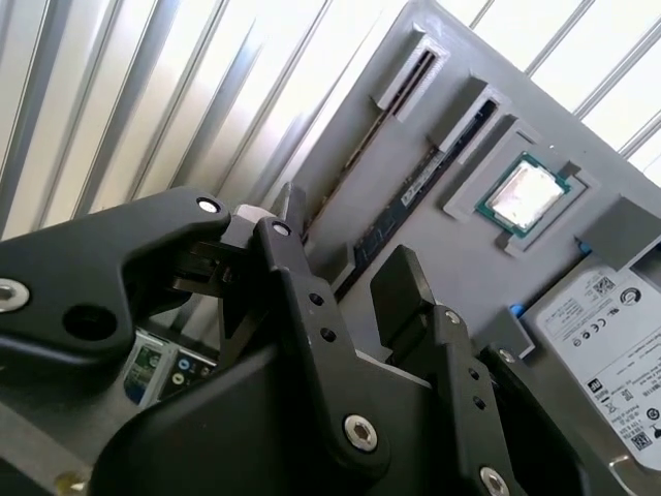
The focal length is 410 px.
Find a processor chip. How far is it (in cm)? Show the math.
Position in the image: (529, 190)
Edge pixels: (499, 222), (548, 170)
Size in the image = √((548 − 499)² + (222 − 170)²) = 71 px
Physical size ≈ 3.5 cm
Distance = focal length × physical size ÷ size in the image = 410 × 3.5 ÷ 71 = 20.2 cm
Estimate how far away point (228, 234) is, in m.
0.108
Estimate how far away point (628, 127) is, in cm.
21.7
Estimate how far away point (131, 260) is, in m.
0.075
